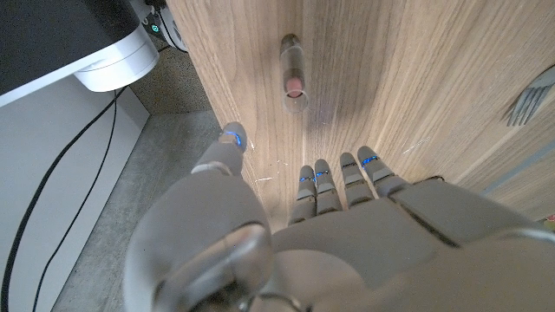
<question>Along the viewing direction, how far away is the spot at pixel x=466, y=79, in centimetres? Digits only.</question>
<answer>20.0</answer>
<question>Quick one: the spot at pixel x=492, y=44 or the spot at pixel x=293, y=53, which is farther out from the camera?</question>
<answer>spot at pixel x=492, y=44</answer>
<question>Can you estimate how far the spot at pixel x=50, y=106 is from the spot at pixel x=166, y=161, in centimetres? Digits only.</question>
<answer>47.2</answer>
<question>In this picture, how far from the camera is the spot at pixel x=50, y=106, in centimetres? Digits only.</question>
<answer>79.3</answer>
<question>what depth is the spot at pixel x=235, y=83 at
[centimetres] Digits only.</question>
<answer>20.3</answer>
<question>Can you tell how far the spot at pixel x=456, y=68 is from the camera, in centimetres? Digits only.</question>
<answer>19.2</answer>
<question>Distance from camera to the spot at pixel x=166, y=161: does it exceed 44 cm? True or false?</question>
<answer>true</answer>
<question>Next, the distance between the spot at pixel x=456, y=68 and the spot at pixel x=492, y=44. [centimetres] Digits only.</question>
<answer>2.7</answer>
